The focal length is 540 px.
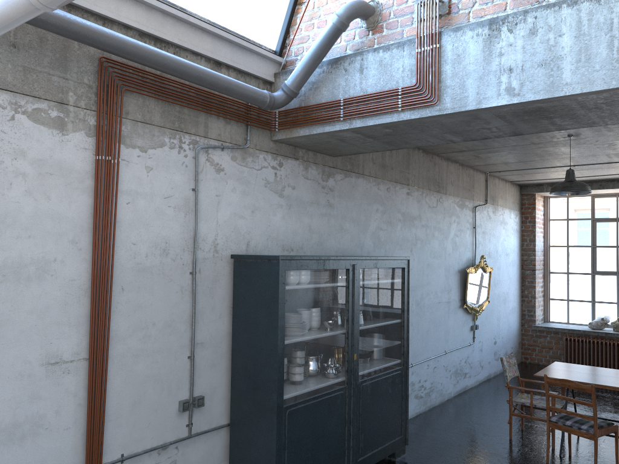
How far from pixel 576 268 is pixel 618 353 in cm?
204

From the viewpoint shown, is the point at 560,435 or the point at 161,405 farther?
the point at 560,435

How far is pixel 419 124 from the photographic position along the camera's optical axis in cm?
455

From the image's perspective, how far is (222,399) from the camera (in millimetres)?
4747

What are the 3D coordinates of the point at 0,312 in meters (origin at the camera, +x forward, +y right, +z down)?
(3.30, -1.90, 0.50)

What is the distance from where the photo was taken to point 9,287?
3.34 metres

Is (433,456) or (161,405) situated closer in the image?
(161,405)

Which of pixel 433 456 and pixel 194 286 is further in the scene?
pixel 433 456

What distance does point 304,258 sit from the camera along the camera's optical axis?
186 inches

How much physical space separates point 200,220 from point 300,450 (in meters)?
2.18

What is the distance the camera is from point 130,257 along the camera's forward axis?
402 centimetres

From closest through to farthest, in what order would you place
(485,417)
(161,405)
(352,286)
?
(161,405) < (352,286) < (485,417)

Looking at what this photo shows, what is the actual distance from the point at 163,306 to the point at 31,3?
2.95 meters

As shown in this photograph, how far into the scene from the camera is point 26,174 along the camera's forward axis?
343 cm

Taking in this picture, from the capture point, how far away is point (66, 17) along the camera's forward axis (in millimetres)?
3390

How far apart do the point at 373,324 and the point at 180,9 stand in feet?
11.7

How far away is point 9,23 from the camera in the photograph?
5.74ft

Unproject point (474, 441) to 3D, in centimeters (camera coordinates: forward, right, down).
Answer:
(670, 207, 262)

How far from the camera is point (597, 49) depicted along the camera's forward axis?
11.6 feet

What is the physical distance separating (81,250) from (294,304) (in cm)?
180

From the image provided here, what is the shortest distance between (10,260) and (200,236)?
155cm

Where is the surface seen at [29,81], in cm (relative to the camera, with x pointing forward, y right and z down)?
(345, -180, -97)

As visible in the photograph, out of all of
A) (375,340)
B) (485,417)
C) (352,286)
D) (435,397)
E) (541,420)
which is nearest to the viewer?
(352,286)
